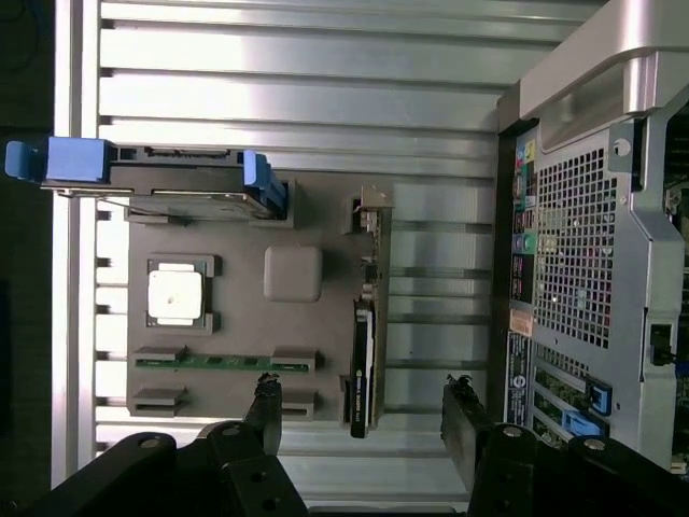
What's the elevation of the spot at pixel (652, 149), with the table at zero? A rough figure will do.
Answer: 6 in
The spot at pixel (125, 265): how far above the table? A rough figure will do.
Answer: 0 in
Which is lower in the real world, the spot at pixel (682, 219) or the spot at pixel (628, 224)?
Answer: the spot at pixel (682, 219)
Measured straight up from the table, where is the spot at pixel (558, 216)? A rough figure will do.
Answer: 3 in
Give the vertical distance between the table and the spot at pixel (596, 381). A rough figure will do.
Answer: 5 in
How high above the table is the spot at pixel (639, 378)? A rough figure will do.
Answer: 6 in
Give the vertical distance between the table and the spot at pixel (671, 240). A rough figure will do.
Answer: 7 in
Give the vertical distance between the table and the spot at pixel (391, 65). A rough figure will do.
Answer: 0 in
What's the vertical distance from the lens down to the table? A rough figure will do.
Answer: 14 in
